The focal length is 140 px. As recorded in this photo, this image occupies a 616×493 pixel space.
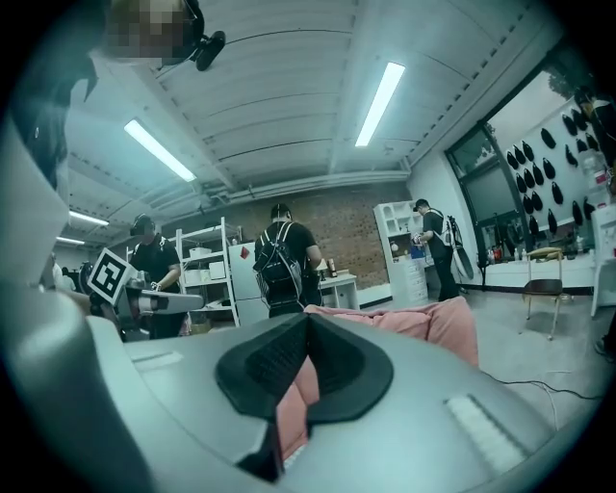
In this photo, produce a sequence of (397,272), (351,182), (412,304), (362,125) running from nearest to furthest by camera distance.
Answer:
1. (362,125)
2. (412,304)
3. (397,272)
4. (351,182)

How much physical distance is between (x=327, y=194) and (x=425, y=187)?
7.209 feet

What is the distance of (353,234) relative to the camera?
2.887 m

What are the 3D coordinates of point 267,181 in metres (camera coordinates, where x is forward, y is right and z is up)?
(2.995, -0.971, 1.330)

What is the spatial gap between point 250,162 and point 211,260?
1.892 meters

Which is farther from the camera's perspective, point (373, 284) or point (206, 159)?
point (373, 284)

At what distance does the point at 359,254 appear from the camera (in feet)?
9.254

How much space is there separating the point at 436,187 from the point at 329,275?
2.812 meters

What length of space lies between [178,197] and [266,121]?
2.259 meters

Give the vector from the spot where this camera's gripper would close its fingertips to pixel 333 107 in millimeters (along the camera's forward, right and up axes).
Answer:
(1429, 311, 1875)

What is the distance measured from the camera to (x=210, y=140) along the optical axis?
161.4cm

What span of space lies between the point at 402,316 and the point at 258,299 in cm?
206.9

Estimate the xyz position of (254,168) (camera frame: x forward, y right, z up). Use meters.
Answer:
(2.523, -1.090, 1.403)

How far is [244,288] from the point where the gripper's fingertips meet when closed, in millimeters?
2290

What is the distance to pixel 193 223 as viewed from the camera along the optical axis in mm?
2813

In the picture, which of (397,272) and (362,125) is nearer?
(362,125)

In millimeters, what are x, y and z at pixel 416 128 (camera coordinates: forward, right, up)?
(1865, 1900, 2043)

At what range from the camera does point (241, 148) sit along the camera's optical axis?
6.470ft

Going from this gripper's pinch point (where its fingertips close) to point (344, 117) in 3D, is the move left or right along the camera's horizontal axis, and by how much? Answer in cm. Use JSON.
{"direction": "right", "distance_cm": 44.7}

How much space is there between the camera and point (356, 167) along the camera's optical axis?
2.880 meters

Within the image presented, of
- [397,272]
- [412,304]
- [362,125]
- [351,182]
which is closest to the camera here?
[362,125]

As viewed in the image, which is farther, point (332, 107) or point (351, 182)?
point (351, 182)

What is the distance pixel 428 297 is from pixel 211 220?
4.643 metres

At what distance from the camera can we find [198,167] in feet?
6.594

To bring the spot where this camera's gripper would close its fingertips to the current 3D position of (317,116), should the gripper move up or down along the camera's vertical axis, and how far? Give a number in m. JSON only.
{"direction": "up", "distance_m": 1.811}

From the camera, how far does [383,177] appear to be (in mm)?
2836

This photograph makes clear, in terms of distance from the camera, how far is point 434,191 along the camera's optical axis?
7.738 feet
